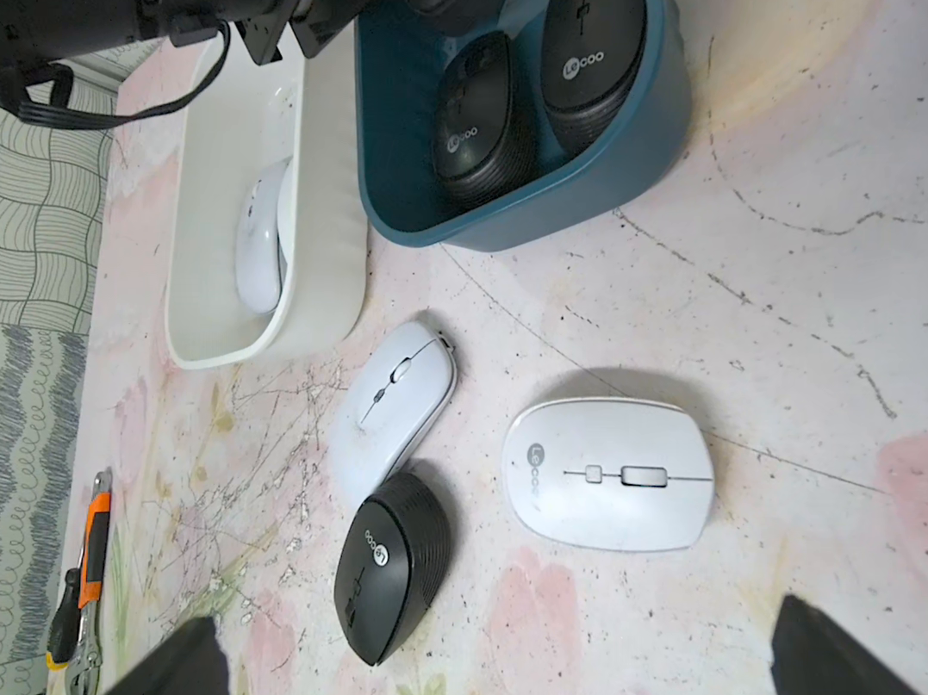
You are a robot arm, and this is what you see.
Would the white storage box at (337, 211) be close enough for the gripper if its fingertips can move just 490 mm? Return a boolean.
True

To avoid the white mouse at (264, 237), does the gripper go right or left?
right

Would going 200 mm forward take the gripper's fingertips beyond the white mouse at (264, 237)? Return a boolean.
False

